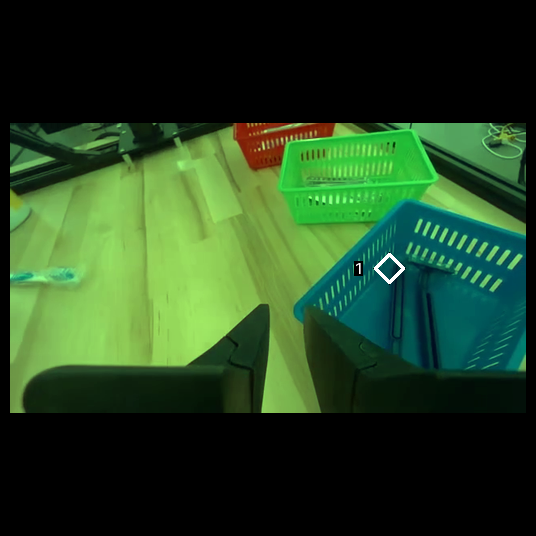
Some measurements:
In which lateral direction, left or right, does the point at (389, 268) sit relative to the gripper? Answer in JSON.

{"answer": "right"}

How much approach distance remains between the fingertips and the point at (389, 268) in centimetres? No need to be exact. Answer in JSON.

{"answer_cm": 14}

